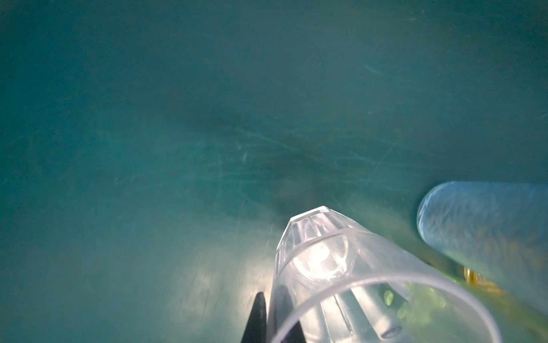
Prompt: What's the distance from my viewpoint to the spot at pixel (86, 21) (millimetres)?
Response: 151 millimetres

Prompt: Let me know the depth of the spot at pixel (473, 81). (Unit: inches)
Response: 6.9 inches

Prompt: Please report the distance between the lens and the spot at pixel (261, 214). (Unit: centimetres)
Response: 18.2 centimetres

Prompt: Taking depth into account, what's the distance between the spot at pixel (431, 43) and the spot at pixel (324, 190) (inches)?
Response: 6.0 inches

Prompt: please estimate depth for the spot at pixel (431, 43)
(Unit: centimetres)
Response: 17.0 centimetres

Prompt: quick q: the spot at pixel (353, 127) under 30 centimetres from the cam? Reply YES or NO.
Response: YES

